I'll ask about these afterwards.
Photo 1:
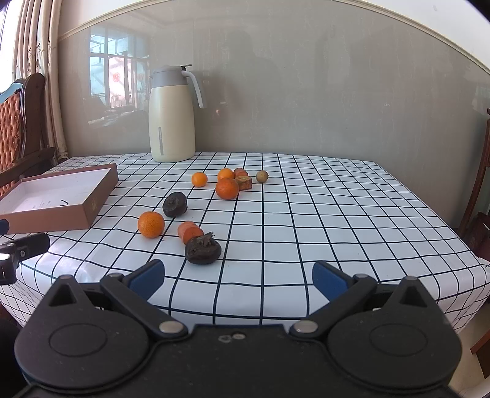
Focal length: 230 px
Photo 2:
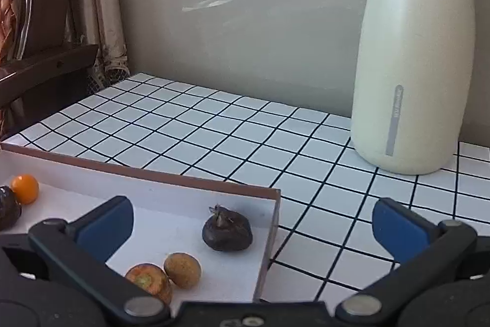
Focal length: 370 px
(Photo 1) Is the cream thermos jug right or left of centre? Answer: left
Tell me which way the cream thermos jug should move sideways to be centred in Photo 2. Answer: left
